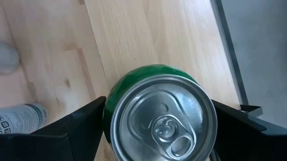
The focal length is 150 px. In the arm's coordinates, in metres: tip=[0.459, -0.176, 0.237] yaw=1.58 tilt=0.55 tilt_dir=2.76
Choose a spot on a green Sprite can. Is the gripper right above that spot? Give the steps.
Green Sprite can: pixel (161, 118)
Spot straight below the gripper: (156, 103)
Offset right in the picture ≈ -0.009 m (as if seen from straight overhead; perspective puts the point's pixel right of the landing spot)
Offset up in the picture ≈ -0.006 m
Picture right, in the arm's axes = (cos(yaw), sin(yaw)) = (cos(1.58), sin(1.58)) = (-0.009, 1.000)
Picture up, in the arm's axes = (-sin(yaw), cos(yaw)) = (-1.000, -0.009)
Move = offset right × picture right + offset up × picture up = -0.009 × (-0.009, 1.000) + (-0.006) × (-1.000, -0.009) = (0.006, -0.009) m
Target = tip + move = (0.459, -0.176) + (0.006, -0.009) = (0.465, -0.185) m
Distance to move = √(0.006² + (-0.009)²) = 0.011 m
Lined up (within 0.02 m)? 0.011 < 0.02, so yes
